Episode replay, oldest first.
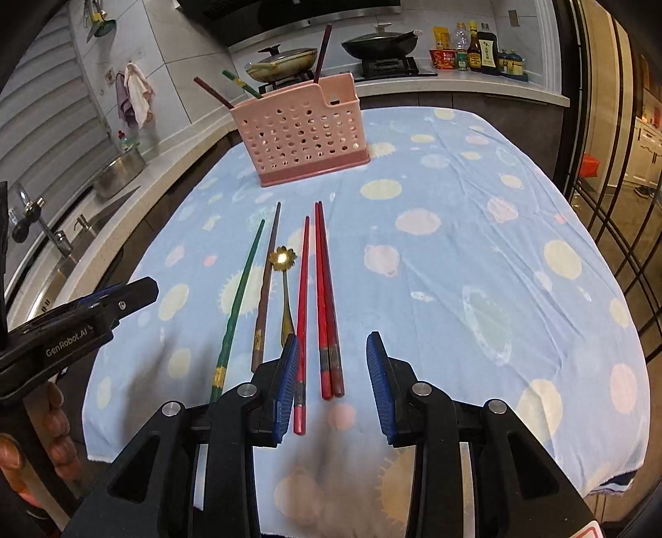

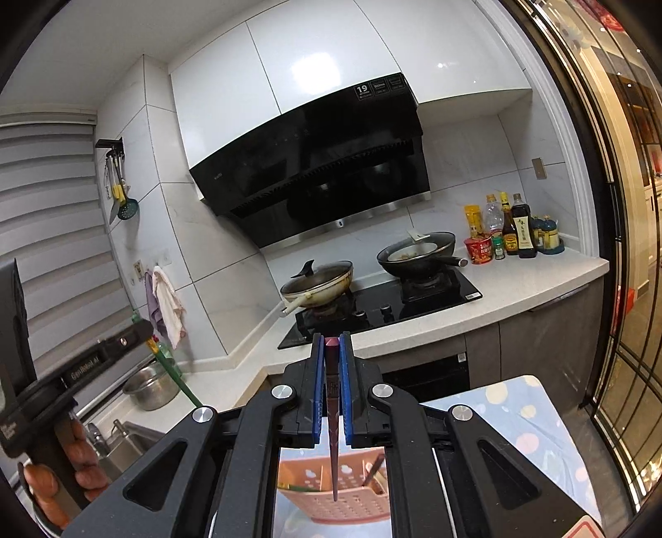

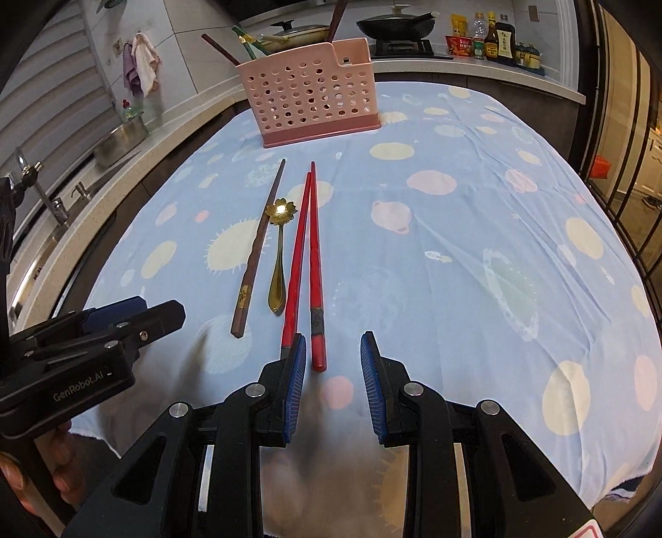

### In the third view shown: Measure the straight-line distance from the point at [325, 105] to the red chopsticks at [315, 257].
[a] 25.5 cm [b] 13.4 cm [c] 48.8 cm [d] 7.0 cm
[a]

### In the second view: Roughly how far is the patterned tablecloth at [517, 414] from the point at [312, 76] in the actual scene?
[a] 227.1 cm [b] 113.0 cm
[b]

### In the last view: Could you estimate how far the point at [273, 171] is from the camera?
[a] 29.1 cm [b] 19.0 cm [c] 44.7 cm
[a]

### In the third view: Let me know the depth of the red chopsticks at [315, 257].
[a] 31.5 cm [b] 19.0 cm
[b]

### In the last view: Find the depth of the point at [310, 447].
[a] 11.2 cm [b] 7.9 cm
[a]

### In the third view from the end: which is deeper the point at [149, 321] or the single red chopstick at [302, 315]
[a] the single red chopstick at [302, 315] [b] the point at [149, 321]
[b]

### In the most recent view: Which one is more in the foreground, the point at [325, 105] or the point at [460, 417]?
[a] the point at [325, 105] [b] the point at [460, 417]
[b]

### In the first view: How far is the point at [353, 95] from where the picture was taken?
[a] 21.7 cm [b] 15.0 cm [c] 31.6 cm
[c]

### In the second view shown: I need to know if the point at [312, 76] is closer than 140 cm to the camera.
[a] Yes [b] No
[a]

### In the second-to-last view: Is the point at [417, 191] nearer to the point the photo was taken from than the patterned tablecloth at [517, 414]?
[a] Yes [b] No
[b]

